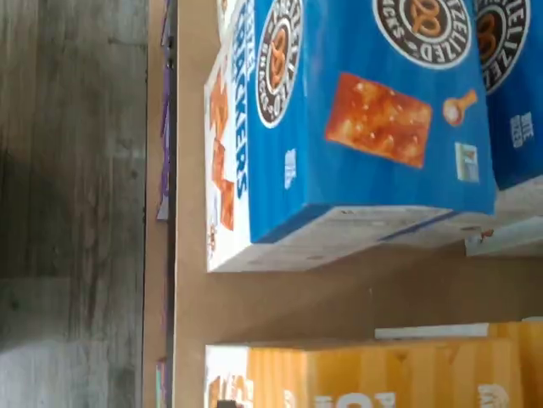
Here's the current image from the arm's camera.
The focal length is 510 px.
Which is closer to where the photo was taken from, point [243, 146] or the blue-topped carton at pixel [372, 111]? the blue-topped carton at pixel [372, 111]
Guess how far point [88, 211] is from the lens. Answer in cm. 105.2 centimetres
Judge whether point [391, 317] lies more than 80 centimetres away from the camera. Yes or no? no
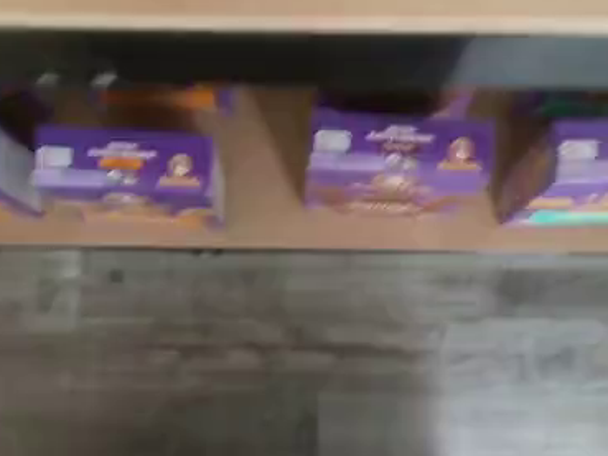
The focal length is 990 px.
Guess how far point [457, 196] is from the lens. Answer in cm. 84.4 centimetres
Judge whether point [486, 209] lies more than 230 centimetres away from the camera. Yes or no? no
